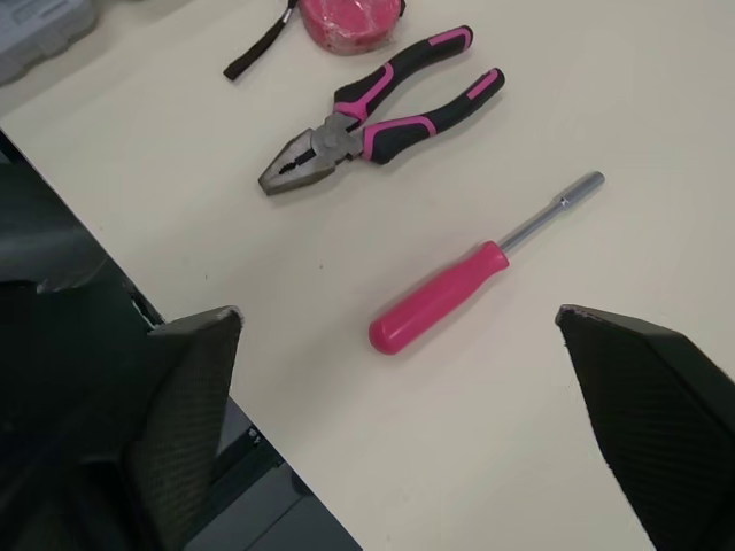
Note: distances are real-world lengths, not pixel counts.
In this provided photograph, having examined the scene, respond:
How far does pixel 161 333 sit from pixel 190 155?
188mm

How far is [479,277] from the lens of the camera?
0.771ft

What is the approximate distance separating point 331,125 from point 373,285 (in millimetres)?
88

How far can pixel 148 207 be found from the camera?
0.234 meters

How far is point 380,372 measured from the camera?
0.238 m

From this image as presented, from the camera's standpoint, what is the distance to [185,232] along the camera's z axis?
0.235 meters

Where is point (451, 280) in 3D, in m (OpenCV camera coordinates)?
(0.042, -0.001, 0.232)

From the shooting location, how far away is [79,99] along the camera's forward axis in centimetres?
23.4

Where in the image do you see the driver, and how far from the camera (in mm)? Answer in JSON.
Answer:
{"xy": [461, 286], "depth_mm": 232}

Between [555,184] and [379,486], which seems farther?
[555,184]

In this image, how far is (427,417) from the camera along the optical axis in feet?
0.780

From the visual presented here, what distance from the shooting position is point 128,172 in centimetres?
23.4

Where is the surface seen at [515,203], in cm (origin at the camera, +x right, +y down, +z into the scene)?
(8.4, -4.6, 25.9)

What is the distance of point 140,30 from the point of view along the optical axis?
24.3cm

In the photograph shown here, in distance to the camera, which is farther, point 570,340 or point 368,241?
point 368,241

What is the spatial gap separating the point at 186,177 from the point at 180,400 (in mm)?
197

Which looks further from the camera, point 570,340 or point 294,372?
point 294,372

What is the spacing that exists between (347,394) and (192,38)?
0.214 metres
